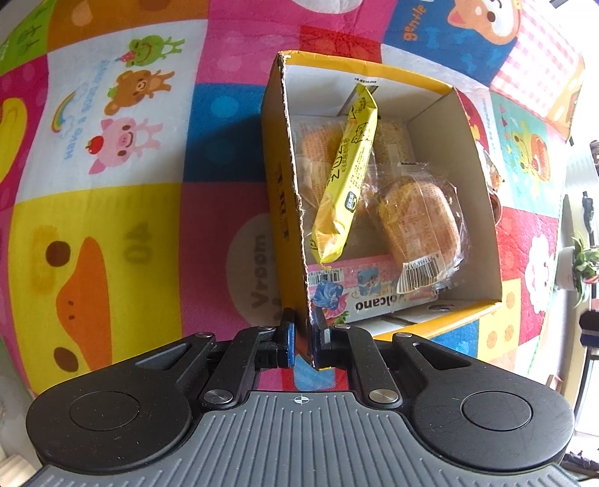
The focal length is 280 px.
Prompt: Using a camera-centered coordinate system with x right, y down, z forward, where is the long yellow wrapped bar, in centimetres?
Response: [2.6, -4.1, 16.3]

